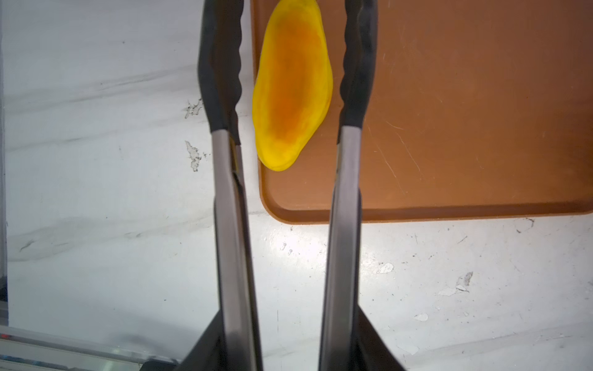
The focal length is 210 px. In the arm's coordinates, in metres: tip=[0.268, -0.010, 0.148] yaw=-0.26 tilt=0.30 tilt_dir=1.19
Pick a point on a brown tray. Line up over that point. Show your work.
Brown tray: pixel (478, 128)
Going straight down, the gripper lands at: (284, 212)
Offset right in the picture ≈ 0.197 m
Offset up in the picture ≈ 0.081 m
Picture right, in the arm's axes = (cos(yaw), sin(yaw)) = (cos(-0.26), sin(-0.26)) = (0.966, -0.257)
Picture up, in the arm's axes = (-sin(yaw), cos(yaw)) = (0.257, 0.966)
Move = offset right · picture right + offset up · picture up = 0.197 · (0.966, -0.257) + 0.081 · (0.257, 0.966) = (0.211, 0.028) m
New position = tip + move = (0.268, -0.010) + (0.211, 0.028) = (0.479, 0.018) m
Length of the move = √(0.211² + 0.028²) = 0.213 m
Lined up before the move (within 0.02 m)? 0.213 ≥ 0.02, so no
